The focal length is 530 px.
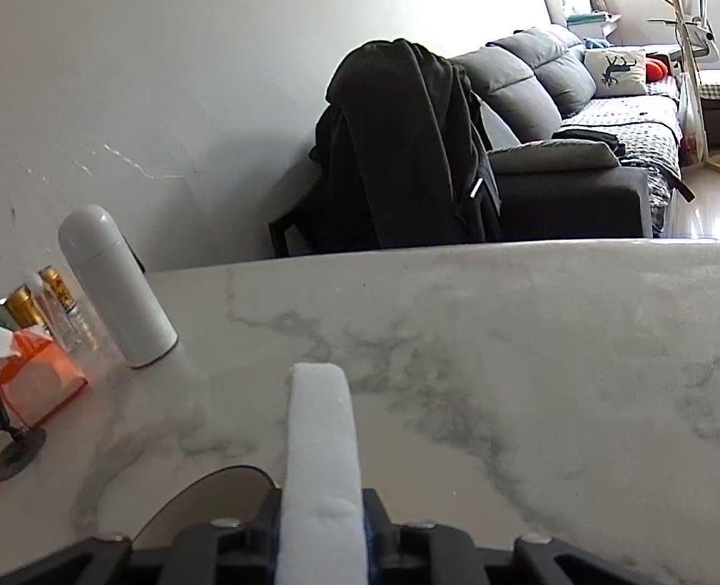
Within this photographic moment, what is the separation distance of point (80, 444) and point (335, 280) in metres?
0.311

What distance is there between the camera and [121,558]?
7.3 cm

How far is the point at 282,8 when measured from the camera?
1.348 meters

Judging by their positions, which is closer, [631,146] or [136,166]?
[136,166]

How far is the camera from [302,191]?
1400mm

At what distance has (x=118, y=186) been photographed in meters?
0.995

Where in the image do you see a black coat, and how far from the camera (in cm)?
[401,145], 103.9 cm

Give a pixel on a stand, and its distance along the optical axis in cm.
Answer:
(19, 455), 46.0 cm

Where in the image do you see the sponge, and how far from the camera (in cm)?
(320,466), 11.1 cm

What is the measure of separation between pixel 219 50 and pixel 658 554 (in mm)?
1316

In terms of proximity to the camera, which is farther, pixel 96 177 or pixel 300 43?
pixel 300 43

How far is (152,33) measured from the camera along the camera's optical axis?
103.8 centimetres

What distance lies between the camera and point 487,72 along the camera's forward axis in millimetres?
1976

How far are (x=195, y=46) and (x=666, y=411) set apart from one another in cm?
122.4

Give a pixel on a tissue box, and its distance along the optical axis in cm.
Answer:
[38,373], 51.1 cm

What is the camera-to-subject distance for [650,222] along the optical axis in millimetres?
1108

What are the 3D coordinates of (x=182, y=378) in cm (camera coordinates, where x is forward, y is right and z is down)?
(49.2, -17.2, 8.1)

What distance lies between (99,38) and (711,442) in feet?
3.910

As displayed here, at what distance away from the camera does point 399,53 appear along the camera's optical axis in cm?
109.9

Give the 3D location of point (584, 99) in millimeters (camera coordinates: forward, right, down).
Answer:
(2399, 1128, -1003)

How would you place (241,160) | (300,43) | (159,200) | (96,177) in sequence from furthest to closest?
(300,43)
(241,160)
(159,200)
(96,177)

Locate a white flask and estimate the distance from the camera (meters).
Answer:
(115, 288), 0.514 meters
